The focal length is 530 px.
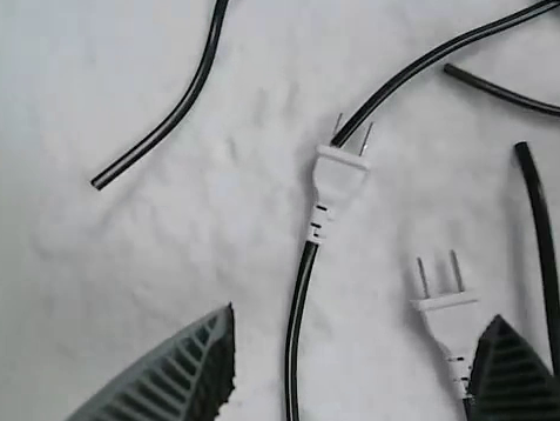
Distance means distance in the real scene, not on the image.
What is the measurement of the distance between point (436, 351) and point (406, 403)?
0.02 meters

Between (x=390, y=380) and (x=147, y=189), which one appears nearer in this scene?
(x=390, y=380)

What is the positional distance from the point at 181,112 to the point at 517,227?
0.14m

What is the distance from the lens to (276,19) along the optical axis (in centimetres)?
22.9

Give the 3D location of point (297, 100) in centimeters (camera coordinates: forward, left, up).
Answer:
(22.2, -0.7, 4.6)

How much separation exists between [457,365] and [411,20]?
0.448 feet

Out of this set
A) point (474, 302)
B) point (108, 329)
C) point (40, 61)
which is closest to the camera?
point (474, 302)

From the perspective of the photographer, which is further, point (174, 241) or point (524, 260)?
point (174, 241)

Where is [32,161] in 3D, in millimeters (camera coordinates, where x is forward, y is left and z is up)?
(236, 111, 22)

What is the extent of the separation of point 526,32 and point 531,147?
0.151 ft

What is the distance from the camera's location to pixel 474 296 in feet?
0.65

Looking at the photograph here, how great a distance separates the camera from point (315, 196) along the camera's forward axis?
209 mm

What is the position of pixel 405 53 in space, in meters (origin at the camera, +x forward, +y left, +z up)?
(0.218, -0.051, 0.063)

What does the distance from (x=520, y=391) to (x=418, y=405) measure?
0.354 feet

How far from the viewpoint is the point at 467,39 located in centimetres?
20.9

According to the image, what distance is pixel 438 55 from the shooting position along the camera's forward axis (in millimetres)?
209

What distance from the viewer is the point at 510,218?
7.96 inches

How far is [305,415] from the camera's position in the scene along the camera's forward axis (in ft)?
0.66

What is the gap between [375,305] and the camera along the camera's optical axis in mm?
204

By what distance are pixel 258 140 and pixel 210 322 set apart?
119 mm

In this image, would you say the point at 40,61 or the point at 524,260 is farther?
the point at 40,61

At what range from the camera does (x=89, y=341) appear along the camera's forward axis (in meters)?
0.22

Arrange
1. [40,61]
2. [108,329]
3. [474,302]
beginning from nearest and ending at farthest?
[474,302], [108,329], [40,61]
